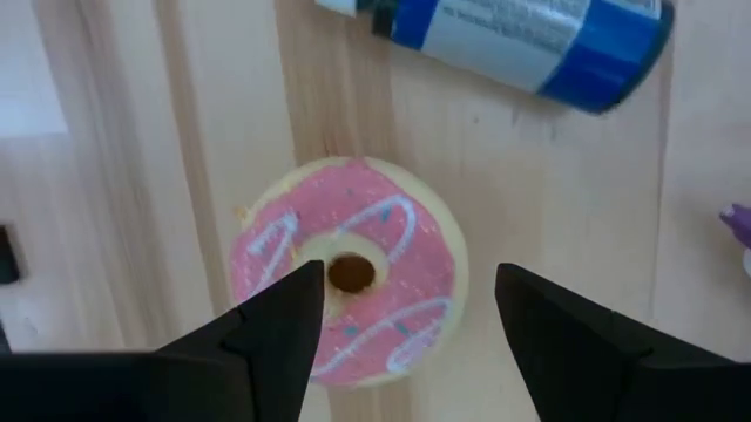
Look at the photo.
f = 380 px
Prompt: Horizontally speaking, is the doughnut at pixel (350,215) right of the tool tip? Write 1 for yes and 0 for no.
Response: 0

